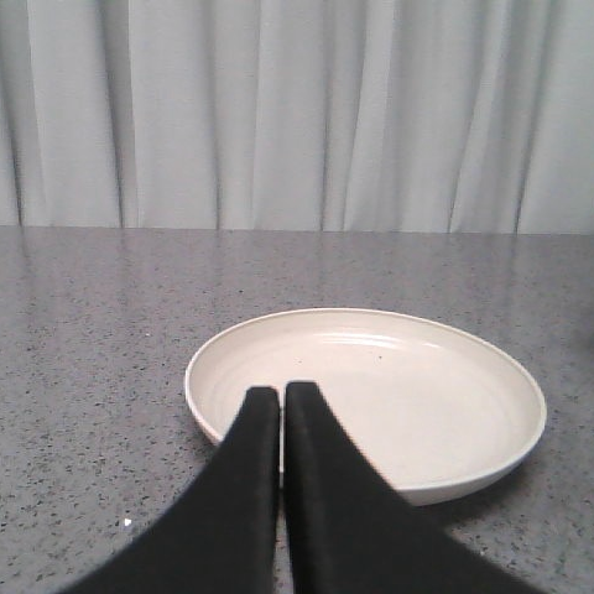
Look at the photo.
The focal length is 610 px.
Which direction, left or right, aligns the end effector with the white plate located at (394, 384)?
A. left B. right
B

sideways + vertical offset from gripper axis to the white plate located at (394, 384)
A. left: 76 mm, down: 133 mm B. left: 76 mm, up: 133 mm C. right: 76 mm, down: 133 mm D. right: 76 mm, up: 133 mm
C

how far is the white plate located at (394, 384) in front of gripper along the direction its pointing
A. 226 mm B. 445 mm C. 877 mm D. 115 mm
A

